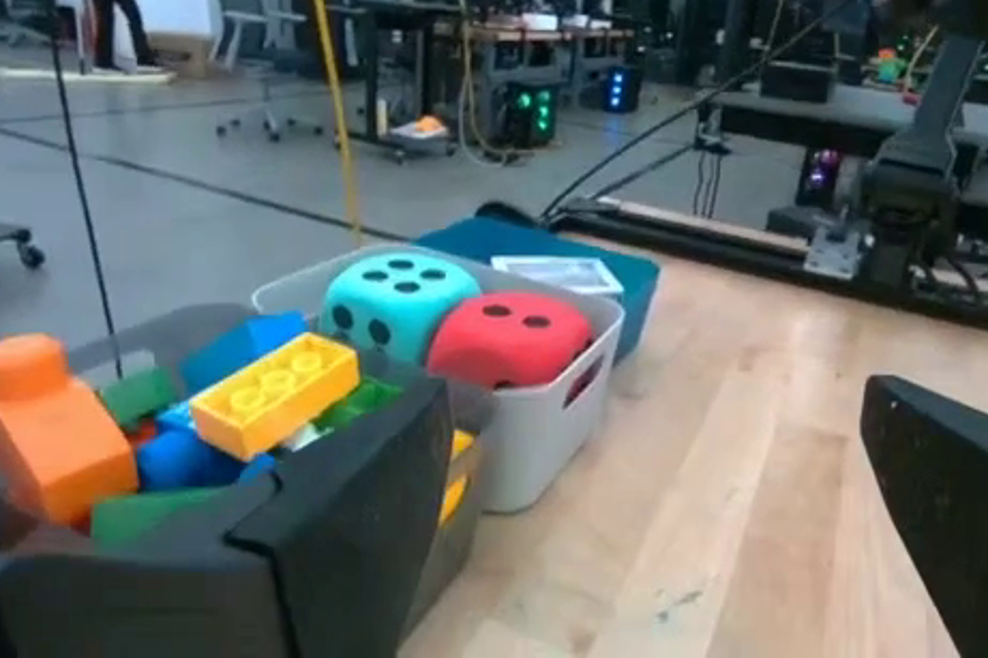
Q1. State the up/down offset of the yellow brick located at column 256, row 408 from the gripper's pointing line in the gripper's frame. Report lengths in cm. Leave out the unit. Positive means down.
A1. +9.5

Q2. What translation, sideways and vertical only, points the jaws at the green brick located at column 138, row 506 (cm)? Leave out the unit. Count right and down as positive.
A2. (-17.3, +10.7)

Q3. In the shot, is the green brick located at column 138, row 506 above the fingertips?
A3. no

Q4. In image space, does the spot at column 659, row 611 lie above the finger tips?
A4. no

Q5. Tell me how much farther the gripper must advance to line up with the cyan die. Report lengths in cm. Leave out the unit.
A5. 29.1

